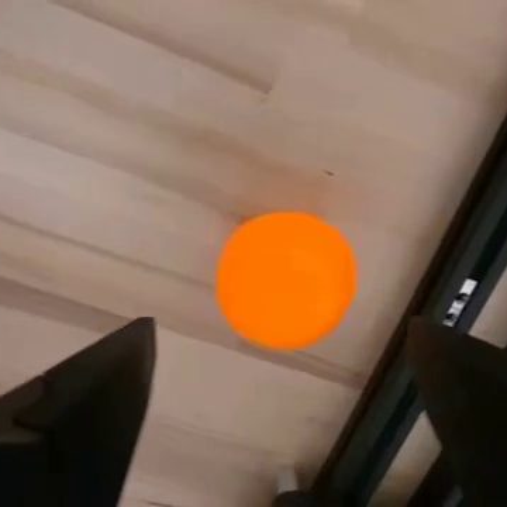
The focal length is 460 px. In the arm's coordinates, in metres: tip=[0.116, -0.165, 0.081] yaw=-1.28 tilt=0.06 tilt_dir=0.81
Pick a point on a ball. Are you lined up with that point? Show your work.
Ball: pixel (288, 279)
Going straight down, the gripper lands at: (280, 262)
Gap right in the image: about 0.002 m
Gap up in the image: about -0.006 m
Image right, in the arm's axes = (cos(yaw), sin(yaw)) = (cos(-1.28), sin(-1.28)) = (0.287, -0.958)
Image up, in the arm's axes = (-sin(yaw), cos(yaw)) = (0.958, 0.287)
Move = gap right * image right + gap up * image up = 0.002 * (0.287, -0.958) + (-0.006) * (0.958, 0.287) = (-0.005, -0.004) m
New position = tip + move = (0.116, -0.165) + (-0.005, -0.004) = (0.111, -0.169) m
Distance to move = sqrt((-0.005)^2 + (-0.004)^2) = 0.006 m
Lined up (within 0.02 m)? 0.006 < 0.02, so yes
